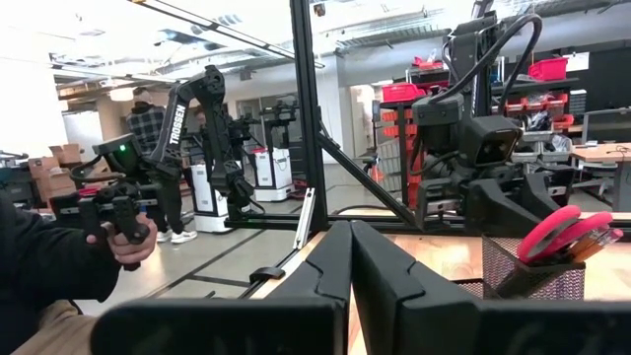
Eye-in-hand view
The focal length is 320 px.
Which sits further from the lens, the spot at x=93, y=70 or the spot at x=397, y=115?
the spot at x=93, y=70
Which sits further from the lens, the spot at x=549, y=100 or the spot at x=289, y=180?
the spot at x=289, y=180
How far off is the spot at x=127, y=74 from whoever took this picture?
15.5 ft
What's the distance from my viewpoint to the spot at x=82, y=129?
14.5 ft
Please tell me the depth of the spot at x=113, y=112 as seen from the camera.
15.4 ft
